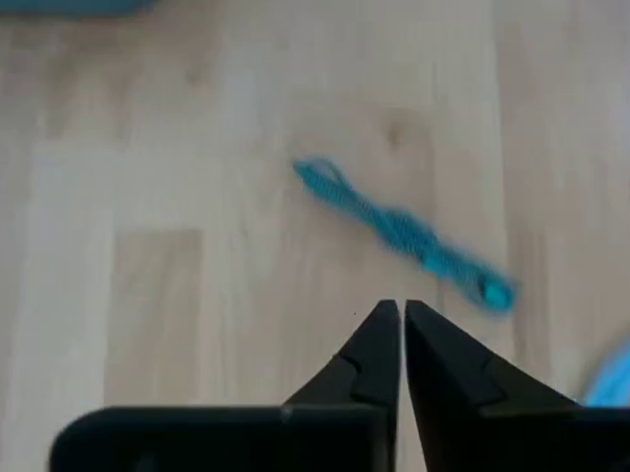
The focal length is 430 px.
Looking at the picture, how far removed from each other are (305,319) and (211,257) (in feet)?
0.21

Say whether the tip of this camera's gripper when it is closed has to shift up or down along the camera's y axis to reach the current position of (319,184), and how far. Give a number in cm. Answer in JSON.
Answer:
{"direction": "up", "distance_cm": 5.1}

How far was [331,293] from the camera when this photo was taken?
0.25m

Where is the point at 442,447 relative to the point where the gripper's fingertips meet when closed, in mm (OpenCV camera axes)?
(1, 17, -36)

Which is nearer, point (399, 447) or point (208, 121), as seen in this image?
point (399, 447)

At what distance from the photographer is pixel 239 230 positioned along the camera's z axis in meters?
0.25

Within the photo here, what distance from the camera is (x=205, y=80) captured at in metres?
0.27

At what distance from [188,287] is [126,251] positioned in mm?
40

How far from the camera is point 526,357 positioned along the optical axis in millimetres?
247

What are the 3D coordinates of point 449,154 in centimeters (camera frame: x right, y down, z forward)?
(8.7, -5.3, 26.7)

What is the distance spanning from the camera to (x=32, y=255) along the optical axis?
9.75 inches

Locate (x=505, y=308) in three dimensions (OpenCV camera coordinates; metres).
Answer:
(0.114, 0.044, 0.243)

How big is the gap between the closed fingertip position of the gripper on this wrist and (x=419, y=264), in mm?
152

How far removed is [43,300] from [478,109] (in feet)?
0.93

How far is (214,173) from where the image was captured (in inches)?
10.19

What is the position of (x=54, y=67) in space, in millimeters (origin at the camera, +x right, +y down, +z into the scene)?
(-152, -99, 265)

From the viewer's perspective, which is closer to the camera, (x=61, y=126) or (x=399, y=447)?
(x=399, y=447)

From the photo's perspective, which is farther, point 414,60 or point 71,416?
point 414,60

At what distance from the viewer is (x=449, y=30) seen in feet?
0.92

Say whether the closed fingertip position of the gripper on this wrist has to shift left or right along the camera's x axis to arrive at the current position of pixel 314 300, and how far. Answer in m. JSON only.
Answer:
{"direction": "left", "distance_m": 0.021}

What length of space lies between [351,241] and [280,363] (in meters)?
0.08

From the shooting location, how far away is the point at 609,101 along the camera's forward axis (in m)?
0.28

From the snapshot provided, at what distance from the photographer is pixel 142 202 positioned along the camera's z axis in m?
0.26

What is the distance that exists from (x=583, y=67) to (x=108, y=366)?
35.8cm

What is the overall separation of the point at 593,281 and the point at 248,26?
0.904ft
